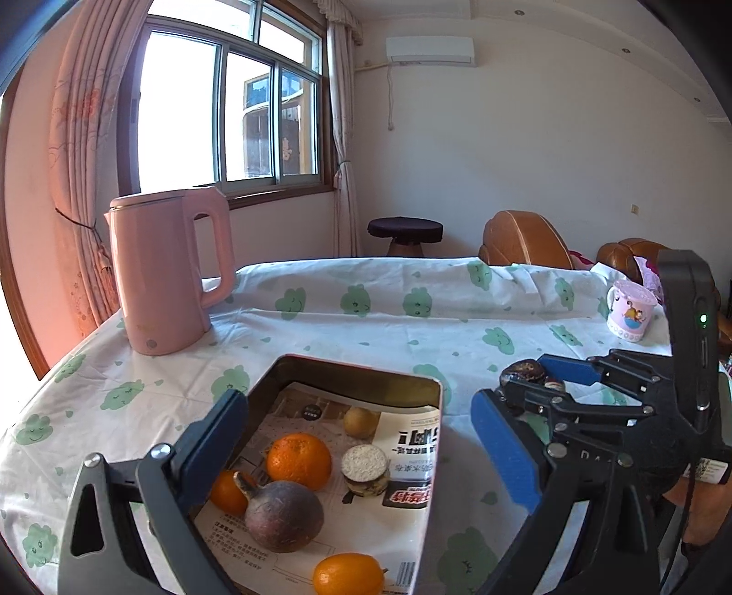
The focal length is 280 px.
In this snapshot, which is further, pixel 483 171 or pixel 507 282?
pixel 483 171

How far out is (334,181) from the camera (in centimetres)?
219.8

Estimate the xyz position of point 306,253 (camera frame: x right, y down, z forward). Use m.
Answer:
(-0.381, -0.445, 2.025)

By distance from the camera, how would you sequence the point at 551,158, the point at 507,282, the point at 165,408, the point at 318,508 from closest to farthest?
the point at 318,508, the point at 165,408, the point at 507,282, the point at 551,158

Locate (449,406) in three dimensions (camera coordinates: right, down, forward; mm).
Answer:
(88, 90, 250)

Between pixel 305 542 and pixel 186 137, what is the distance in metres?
1.505

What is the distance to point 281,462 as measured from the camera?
0.163m

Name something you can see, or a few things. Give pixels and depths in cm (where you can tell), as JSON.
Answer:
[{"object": "pink cartoon mug", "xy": [632, 316]}, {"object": "dark brown round fruit", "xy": [284, 515], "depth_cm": 11.8}, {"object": "pink kettle", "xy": [169, 275], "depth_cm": 30.1}, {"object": "dark water chestnut", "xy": [522, 373]}, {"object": "open pink tin", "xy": [357, 371], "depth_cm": 24.0}, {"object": "yellowish-brown fruit", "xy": [362, 421], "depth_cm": 21.2}]

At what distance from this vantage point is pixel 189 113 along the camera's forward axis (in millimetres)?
907

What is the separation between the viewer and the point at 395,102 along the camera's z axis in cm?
199.0

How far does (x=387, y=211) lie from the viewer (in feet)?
8.096

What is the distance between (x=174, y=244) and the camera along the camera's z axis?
29.3 centimetres

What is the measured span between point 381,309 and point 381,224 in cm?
181.3

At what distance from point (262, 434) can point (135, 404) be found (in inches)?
6.59

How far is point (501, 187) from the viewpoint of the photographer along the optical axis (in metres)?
2.042

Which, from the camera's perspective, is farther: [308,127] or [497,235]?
[308,127]

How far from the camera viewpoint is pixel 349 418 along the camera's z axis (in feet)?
0.704

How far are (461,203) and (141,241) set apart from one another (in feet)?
8.094
